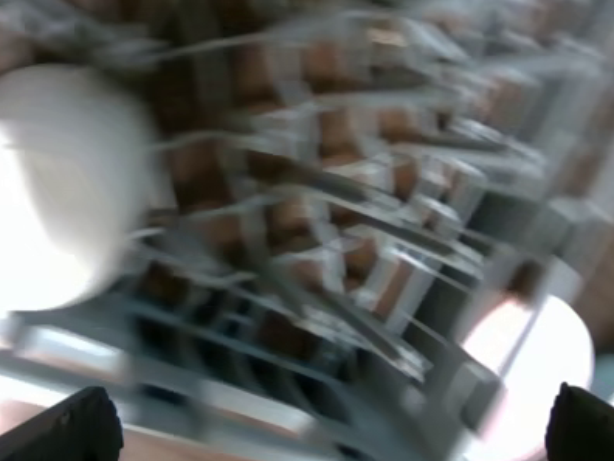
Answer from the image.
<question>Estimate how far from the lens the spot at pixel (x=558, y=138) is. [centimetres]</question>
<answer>The depth is 27.6 centimetres.</answer>
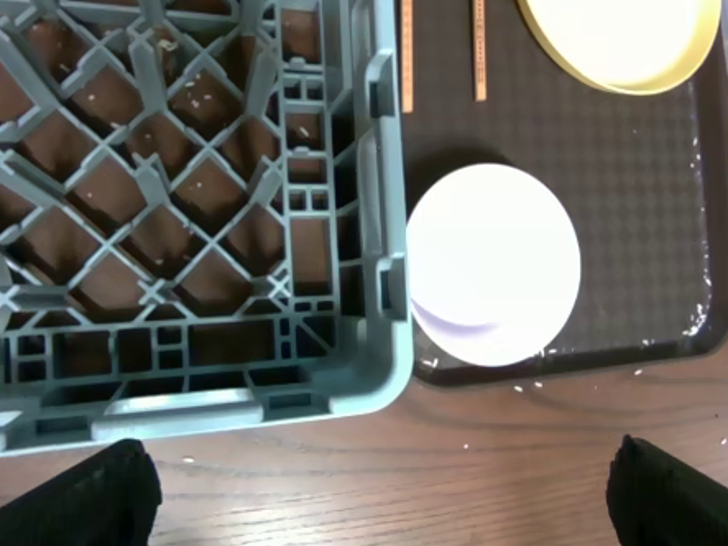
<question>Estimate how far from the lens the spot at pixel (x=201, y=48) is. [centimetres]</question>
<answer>The depth is 30.6 centimetres.</answer>
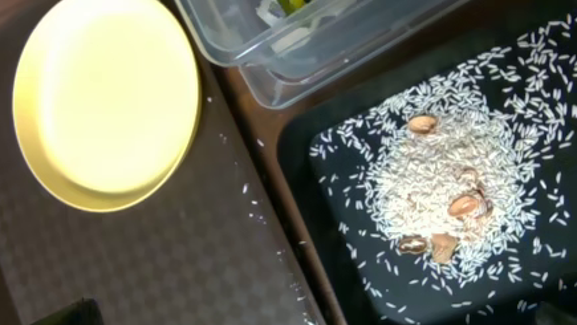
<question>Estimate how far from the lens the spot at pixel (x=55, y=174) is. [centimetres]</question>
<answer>The depth is 38.7 centimetres.</answer>
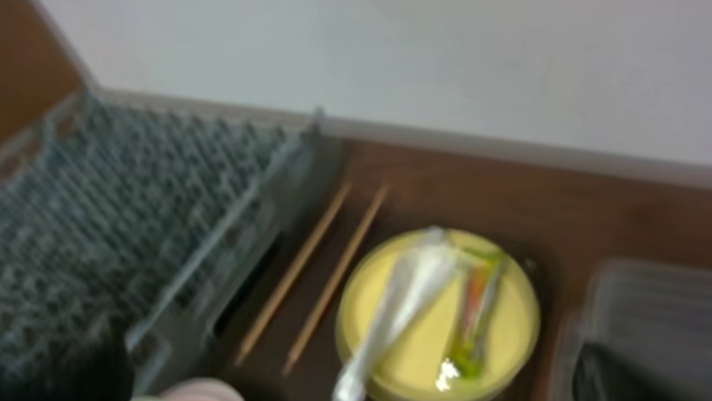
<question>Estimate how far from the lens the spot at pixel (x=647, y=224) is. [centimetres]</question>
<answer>The depth is 47.2 centimetres.</answer>
